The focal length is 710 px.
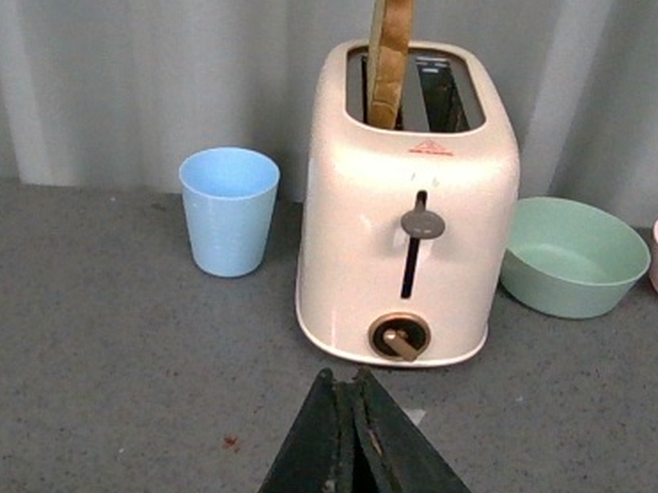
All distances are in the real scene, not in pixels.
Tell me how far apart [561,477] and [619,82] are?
0.37 meters

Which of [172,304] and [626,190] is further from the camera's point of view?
[626,190]

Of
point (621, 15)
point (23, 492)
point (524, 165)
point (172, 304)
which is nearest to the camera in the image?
point (23, 492)

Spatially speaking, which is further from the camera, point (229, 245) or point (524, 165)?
point (524, 165)

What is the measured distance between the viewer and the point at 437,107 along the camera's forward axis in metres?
0.51

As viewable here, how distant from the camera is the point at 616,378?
0.52 metres

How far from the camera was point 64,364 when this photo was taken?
1.575 feet

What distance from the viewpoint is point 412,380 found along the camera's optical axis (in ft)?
1.65

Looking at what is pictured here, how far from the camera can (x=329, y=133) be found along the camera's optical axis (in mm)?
439

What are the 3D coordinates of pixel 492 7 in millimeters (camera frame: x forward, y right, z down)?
(607, 136, -201)

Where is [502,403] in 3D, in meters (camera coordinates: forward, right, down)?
(0.491, 0.117, 0.107)

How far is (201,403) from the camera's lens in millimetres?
464

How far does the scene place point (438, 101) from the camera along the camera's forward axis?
51.5 cm

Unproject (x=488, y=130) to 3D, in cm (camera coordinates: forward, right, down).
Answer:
(45.3, 9.9, -7.3)

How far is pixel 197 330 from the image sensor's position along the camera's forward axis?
0.52 m

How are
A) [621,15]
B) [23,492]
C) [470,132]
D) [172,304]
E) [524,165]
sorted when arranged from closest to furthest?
[23,492], [470,132], [172,304], [621,15], [524,165]

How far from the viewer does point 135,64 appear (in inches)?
24.58

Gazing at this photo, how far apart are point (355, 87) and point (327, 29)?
0.404 feet

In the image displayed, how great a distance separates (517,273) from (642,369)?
0.370 ft

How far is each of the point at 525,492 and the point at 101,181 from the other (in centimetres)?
48.4

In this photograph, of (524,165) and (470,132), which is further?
(524,165)

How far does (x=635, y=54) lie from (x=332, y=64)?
0.899 ft

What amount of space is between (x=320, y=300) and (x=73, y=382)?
0.579 feet
